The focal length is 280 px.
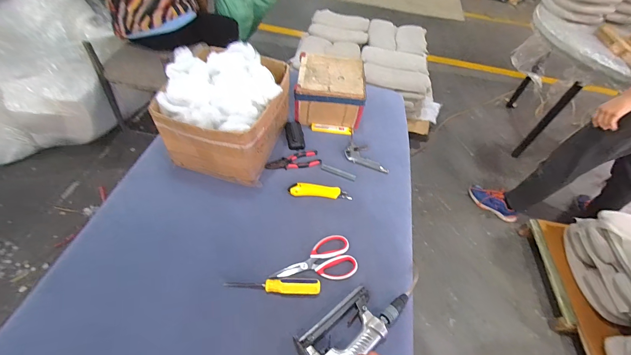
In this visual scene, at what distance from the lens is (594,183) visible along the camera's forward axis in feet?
6.277

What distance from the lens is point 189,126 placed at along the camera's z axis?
2.005ft

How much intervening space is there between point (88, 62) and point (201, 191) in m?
1.196

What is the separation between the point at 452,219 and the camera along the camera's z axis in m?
1.663

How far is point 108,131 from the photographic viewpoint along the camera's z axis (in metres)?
1.575

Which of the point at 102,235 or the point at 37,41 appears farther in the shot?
the point at 37,41

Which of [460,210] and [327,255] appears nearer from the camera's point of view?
[327,255]

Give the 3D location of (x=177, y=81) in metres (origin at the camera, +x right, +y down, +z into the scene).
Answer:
(-0.323, -0.224, 0.664)

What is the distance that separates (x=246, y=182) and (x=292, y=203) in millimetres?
132

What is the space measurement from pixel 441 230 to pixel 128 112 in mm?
1923

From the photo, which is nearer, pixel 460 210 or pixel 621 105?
pixel 621 105

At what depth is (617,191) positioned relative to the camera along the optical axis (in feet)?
4.609

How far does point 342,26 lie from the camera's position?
219.6cm

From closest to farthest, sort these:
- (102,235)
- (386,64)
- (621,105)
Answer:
(102,235), (621,105), (386,64)

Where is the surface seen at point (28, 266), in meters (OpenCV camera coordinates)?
(-1.274, 0.394, 1.260)

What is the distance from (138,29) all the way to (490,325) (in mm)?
2275

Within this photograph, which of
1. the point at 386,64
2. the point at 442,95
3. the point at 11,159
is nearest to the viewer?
the point at 11,159

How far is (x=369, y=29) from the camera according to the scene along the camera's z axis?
223.5 cm

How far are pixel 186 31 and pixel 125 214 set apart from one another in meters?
1.428

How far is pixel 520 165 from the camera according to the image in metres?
2.053

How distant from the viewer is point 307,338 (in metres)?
0.532

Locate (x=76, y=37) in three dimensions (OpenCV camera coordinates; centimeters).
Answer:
(-140.9, -82.4, 166.8)

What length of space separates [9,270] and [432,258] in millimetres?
1921
